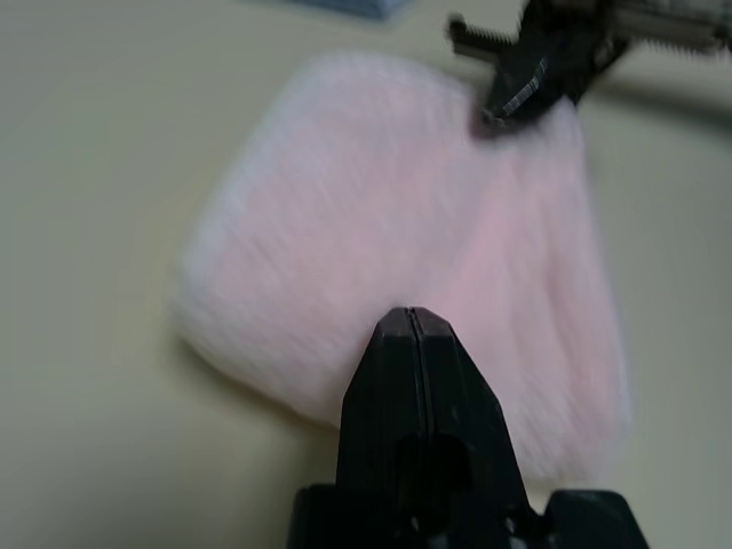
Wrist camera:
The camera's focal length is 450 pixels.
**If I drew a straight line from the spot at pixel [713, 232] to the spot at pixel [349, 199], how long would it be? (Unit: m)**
approximately 0.193 m

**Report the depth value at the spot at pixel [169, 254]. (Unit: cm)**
approximately 18.1 cm

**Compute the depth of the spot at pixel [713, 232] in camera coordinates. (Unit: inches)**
approximately 8.8 in

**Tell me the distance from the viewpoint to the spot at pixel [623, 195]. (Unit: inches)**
approximately 9.3 in

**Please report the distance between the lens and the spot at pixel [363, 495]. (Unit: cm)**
approximately 6.3 cm

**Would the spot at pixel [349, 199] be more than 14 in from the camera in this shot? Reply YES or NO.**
NO

